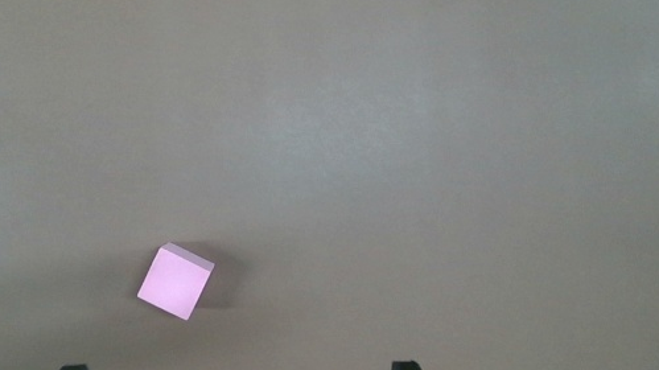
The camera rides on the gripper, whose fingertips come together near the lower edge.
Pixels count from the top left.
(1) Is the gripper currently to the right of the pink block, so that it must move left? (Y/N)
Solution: Y
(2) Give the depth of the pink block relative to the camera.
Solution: Somewhere near 56.0 centimetres.
